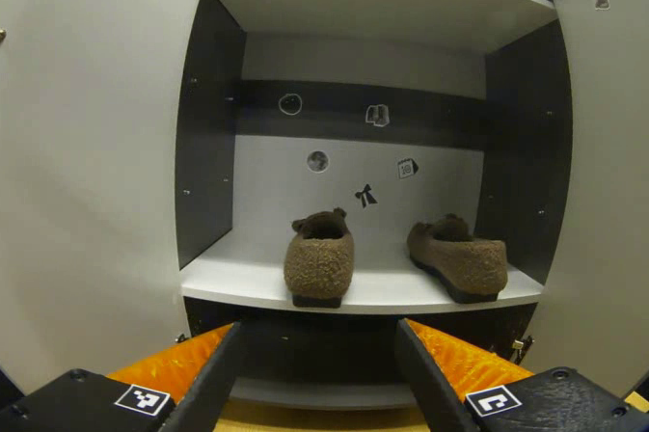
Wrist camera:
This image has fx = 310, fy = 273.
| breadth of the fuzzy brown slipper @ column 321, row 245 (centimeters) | 8 |
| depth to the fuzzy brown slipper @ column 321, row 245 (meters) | 0.33 |
